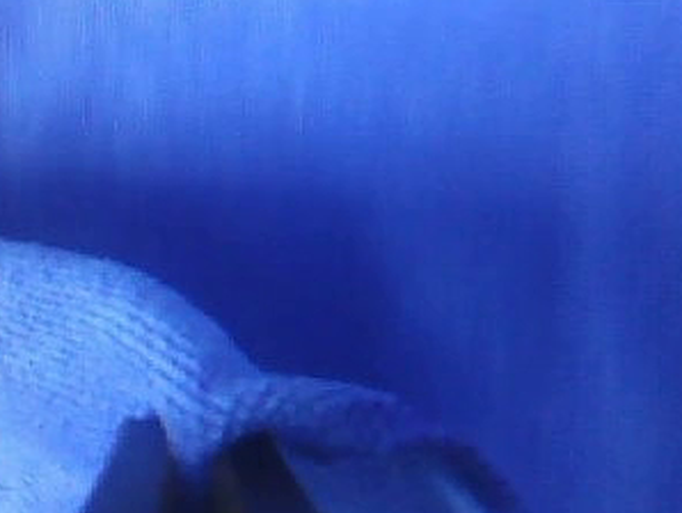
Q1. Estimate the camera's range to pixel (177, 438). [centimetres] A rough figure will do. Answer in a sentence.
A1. From where the picture was taken, pixel (177, 438) is about 11cm away.

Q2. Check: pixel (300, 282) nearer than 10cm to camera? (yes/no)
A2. No

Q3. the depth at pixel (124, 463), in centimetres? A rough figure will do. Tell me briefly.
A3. The distance from the camera to pixel (124, 463) is 10cm.

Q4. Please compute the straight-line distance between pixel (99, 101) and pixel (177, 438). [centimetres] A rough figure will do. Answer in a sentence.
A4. The vector from pixel (99, 101) to pixel (177, 438) has a length of 12cm.

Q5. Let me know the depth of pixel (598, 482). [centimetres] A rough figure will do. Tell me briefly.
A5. The depth of pixel (598, 482) is 18cm.

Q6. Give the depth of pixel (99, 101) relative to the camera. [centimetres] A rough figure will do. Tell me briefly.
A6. By my estimate, pixel (99, 101) is 22cm from the camera.

